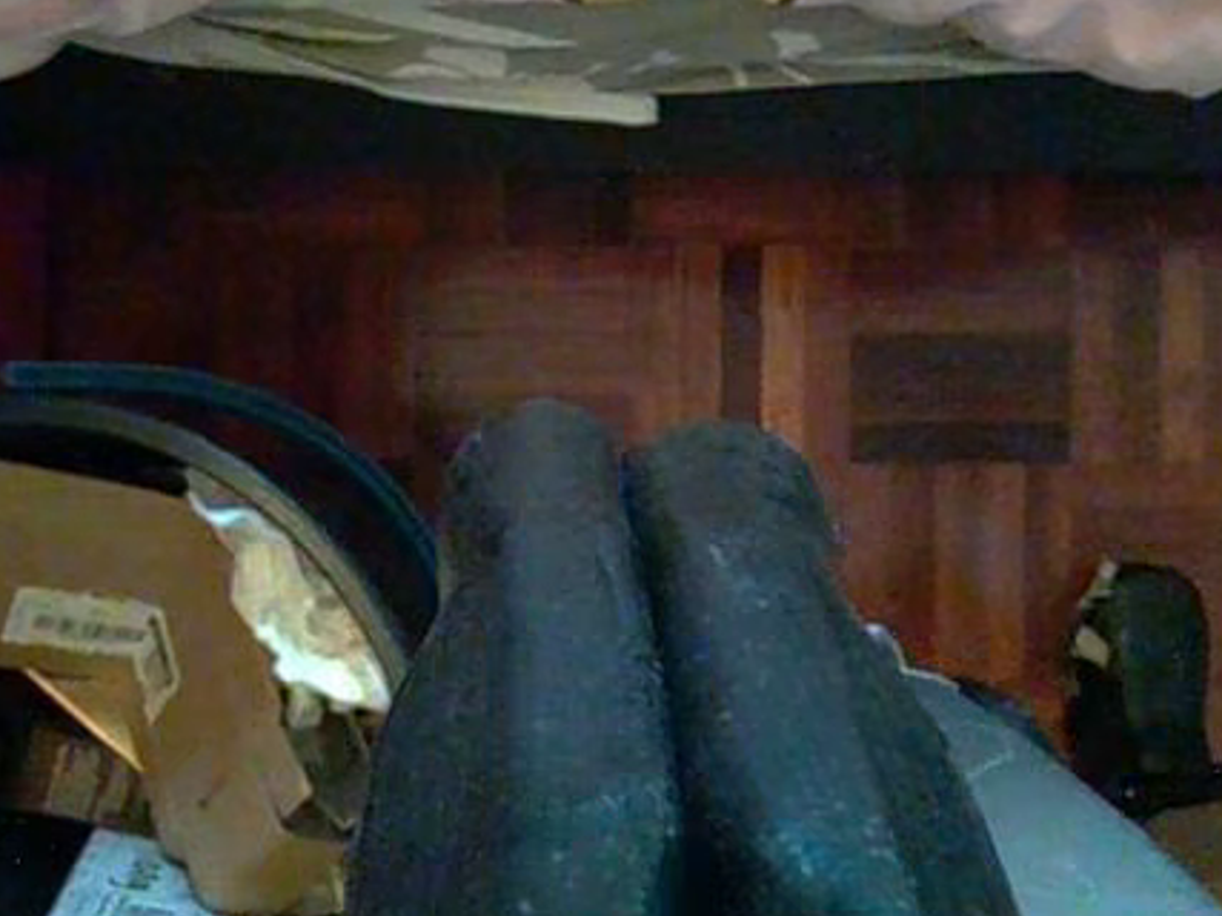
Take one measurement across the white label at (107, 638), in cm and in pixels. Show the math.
Actual size ≈ 7.9 cm
Endpoints: (17, 590), (178, 677)
Apparent size = √((178 - 17)² + (677 - 590)²) = 183 px
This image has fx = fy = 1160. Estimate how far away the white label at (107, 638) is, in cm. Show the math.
Depth = focal length × actual size / apparent size = 1160 × 7.9 / 183 = 50.1 cm
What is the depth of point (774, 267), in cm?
69.1
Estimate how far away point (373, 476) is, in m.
0.486
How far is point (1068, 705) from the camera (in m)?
0.674
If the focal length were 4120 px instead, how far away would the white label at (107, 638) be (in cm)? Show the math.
Depth = focal length × actual size / apparent size = 4120 × 7.9 / 183 = 177.9 cm
